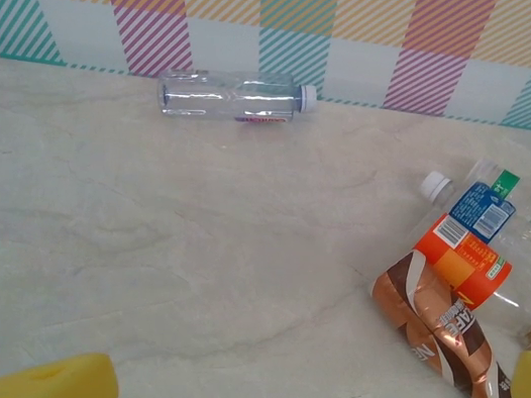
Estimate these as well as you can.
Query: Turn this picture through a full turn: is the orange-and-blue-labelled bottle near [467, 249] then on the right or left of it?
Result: right
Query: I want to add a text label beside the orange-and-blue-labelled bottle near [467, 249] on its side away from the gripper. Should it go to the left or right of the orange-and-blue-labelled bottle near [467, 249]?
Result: right
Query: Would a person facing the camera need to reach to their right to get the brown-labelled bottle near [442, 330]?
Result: no
